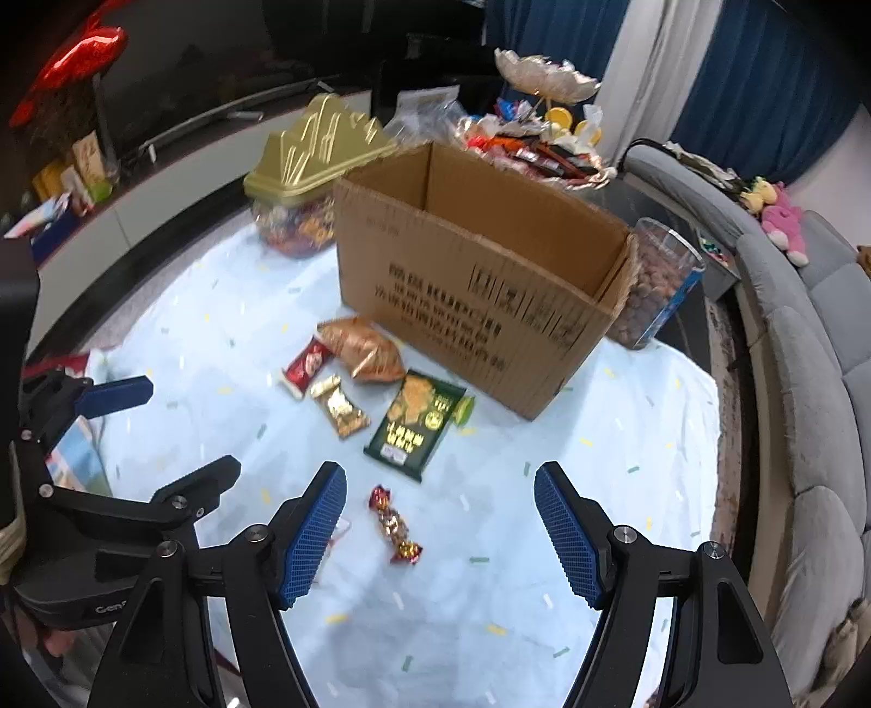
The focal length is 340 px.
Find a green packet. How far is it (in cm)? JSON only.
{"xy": [406, 436], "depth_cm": 26.6}
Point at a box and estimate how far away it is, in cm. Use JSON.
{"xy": [485, 266], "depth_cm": 20.8}
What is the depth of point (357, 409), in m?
0.283
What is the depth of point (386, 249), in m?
0.250
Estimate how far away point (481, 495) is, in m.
0.263
